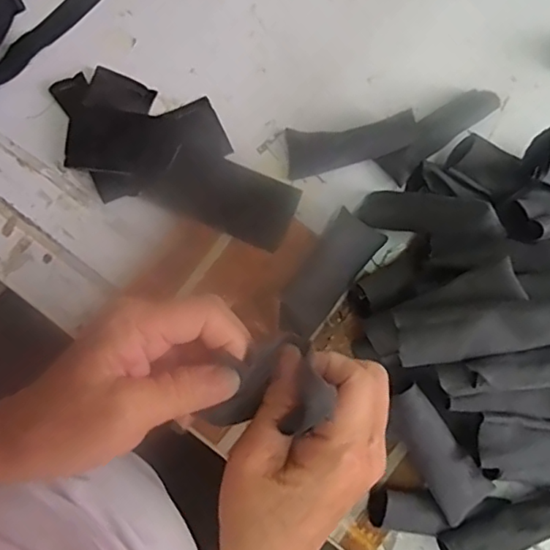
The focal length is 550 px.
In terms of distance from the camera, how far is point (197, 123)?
0.47m

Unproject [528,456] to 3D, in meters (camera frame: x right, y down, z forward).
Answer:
(0.173, 0.124, 0.378)

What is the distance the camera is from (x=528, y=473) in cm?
39.5

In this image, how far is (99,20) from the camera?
48.9cm

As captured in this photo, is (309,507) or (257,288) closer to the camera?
(309,507)

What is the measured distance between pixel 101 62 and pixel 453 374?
38.3 cm

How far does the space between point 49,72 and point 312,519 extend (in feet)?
1.40

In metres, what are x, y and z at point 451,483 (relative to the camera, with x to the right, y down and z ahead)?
(0.122, 0.145, 0.383)

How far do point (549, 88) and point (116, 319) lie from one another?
1.412 ft

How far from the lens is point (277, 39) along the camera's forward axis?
489 mm

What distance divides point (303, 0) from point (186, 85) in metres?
0.13

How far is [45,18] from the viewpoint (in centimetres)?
49.2

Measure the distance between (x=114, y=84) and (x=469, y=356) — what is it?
14.18 inches

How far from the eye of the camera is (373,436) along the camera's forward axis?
244 mm

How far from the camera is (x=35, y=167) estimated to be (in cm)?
46.8

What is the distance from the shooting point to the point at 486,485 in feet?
1.29

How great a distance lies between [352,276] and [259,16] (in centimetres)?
25.0

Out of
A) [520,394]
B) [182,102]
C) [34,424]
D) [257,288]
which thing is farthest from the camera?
[182,102]

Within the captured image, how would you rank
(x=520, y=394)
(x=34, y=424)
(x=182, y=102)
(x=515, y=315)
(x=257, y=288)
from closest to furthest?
(x=34, y=424)
(x=515, y=315)
(x=520, y=394)
(x=257, y=288)
(x=182, y=102)

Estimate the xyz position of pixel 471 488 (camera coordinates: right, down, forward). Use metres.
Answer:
(0.138, 0.150, 0.388)

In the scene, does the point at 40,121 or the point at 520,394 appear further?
the point at 40,121

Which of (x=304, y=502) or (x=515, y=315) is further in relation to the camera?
(x=515, y=315)

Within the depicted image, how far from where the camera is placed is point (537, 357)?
34.1 centimetres
